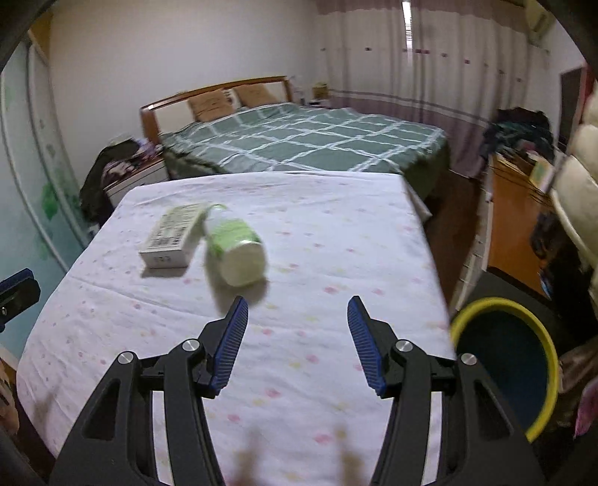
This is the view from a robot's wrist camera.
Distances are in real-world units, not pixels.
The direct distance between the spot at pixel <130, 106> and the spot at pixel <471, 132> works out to 3.6 m.
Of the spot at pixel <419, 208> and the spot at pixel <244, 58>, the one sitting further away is the spot at pixel <244, 58>.
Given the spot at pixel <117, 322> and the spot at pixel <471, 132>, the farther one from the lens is the spot at pixel <471, 132>.
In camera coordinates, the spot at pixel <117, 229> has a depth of 0.4 m.
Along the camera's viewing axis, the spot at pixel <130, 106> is 1.5 m out.
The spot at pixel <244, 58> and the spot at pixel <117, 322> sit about 3.0 m from each other.
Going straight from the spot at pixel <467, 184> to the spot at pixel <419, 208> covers 2.5 m.
